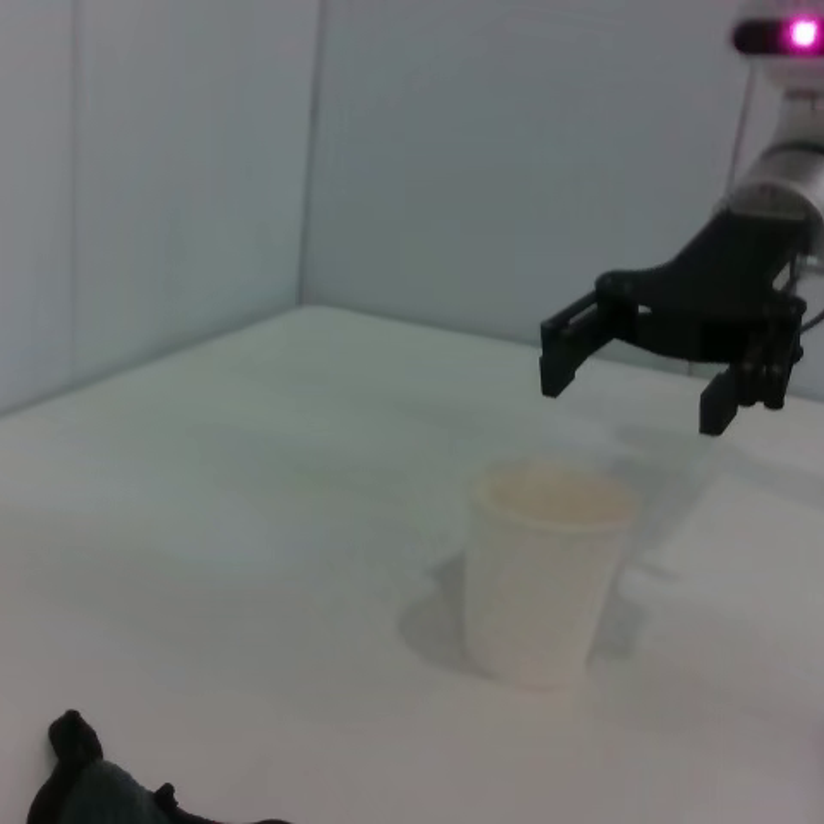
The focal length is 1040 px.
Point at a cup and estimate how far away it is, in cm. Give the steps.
Position in the image: (539, 575)
Opposite edges: (500, 679), (567, 461)
Size in the image = √((567 - 500)² + (679 - 461)²) = 228 px
Physical size ≈ 10.1 cm
Depth = focal length × physical size / size in the image = 1040 × 10.1 / 228 = 46.1 cm
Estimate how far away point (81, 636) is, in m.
0.447
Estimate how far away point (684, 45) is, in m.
0.884
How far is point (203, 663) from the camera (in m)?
0.436
